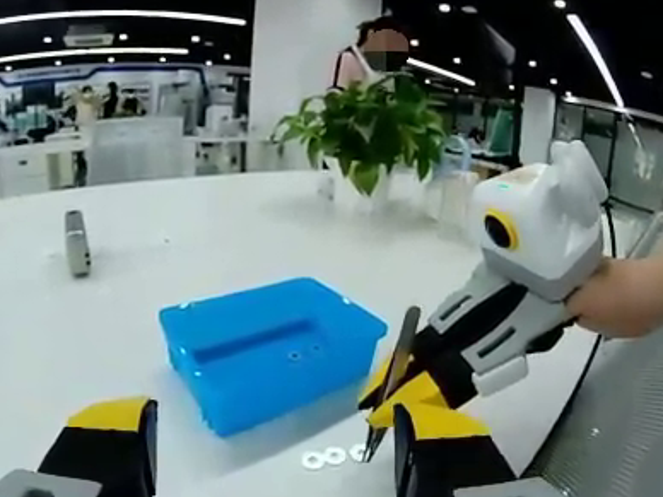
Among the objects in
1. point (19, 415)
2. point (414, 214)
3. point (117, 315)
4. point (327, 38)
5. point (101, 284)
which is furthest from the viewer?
point (327, 38)

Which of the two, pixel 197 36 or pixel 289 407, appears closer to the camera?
pixel 289 407

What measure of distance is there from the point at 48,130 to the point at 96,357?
521.7cm

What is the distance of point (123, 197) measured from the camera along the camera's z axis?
82.0cm

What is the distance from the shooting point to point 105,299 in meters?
0.376

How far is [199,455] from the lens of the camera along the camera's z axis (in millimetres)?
212

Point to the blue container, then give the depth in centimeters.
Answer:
(270, 347), 34.1 centimeters

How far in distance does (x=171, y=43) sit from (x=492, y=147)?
461.0 cm

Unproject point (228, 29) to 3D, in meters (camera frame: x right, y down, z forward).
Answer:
(-1.401, -3.159, 4.350)

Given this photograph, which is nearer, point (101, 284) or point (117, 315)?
point (117, 315)

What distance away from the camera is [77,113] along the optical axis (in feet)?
12.345

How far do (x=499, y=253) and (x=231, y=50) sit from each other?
17.644 ft

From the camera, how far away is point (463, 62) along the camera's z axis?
4226 millimetres

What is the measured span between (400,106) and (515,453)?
67.3 centimetres

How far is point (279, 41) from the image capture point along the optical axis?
3013 mm

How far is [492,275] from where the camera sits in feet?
0.757

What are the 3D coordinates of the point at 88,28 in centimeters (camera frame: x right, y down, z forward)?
(-330.1, -309.9, 347.1)

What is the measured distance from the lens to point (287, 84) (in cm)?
300.5
